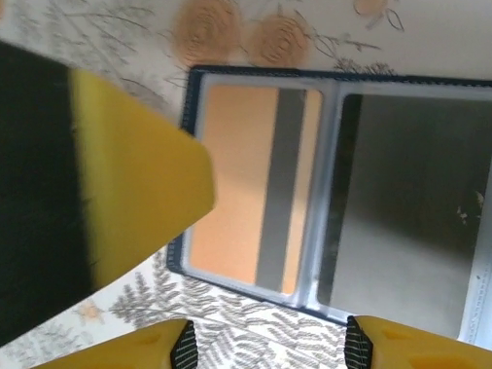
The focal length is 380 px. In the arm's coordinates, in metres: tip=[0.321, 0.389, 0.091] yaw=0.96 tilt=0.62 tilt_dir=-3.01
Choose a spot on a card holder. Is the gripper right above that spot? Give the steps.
Card holder: pixel (387, 197)
Spot straight below the gripper: (340, 279)
Gap right in the image ≈ 0.019 m
Gap up in the image ≈ 0.033 m
Image right, in the arm's axes = (cos(yaw), sin(yaw)) = (cos(0.96), sin(0.96)) = (0.574, 0.819)
Image up, in the arm's axes = (-sin(yaw), cos(yaw)) = (-0.819, 0.574)
Move = gap right × image right + gap up × image up = 0.019 × (0.574, 0.819) + 0.033 × (-0.819, 0.574) = (-0.016, 0.035) m
Goal = tip + move = (0.321, 0.389) + (-0.016, 0.035) = (0.305, 0.424) m
Distance to move = √((-0.016)² + 0.035²) = 0.038 m
Lined up (within 0.02 m)? 0.038 ≥ 0.02, so no
